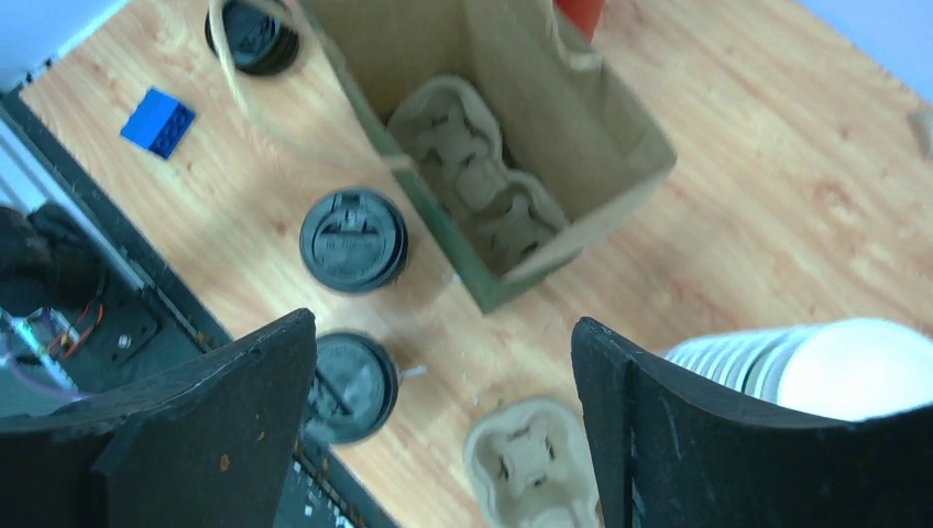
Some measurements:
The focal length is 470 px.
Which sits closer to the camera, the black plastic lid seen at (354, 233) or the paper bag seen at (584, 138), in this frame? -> the paper bag
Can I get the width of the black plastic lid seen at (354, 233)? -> 9 cm
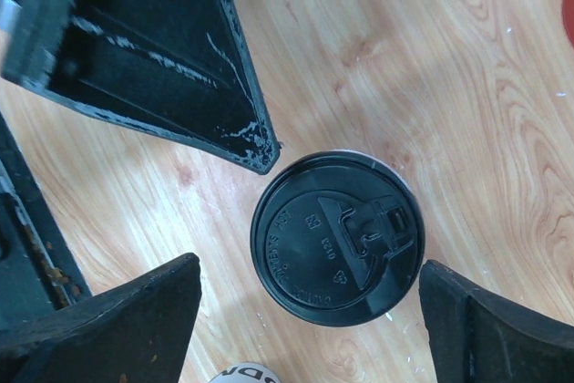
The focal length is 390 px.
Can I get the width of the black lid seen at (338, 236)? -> 9 cm
